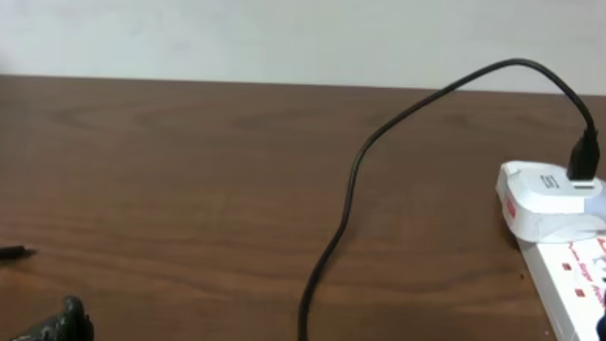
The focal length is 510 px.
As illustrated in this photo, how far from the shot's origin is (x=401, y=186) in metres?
0.432

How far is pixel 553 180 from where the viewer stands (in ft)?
1.081

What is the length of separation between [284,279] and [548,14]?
0.433 metres

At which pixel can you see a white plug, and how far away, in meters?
(553, 193), 0.320 meters

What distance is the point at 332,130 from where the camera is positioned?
521mm

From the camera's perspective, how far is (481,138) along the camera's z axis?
50.3cm

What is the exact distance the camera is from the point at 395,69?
1.973ft

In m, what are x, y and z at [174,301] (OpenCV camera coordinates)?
(-0.081, 0.083, 0.329)

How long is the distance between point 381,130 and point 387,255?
0.608 ft

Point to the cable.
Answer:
(317, 274)

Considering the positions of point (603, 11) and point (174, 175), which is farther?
point (603, 11)

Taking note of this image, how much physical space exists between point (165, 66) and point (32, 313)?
376 millimetres

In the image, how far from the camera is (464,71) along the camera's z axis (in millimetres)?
593

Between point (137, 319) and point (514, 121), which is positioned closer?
point (137, 319)

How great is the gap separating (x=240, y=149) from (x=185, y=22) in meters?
0.202

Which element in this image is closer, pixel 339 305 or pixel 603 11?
pixel 339 305

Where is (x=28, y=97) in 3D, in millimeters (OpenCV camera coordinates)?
(-315, -84, 606)

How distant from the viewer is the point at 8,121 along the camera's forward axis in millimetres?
555

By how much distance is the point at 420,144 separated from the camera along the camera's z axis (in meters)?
0.492
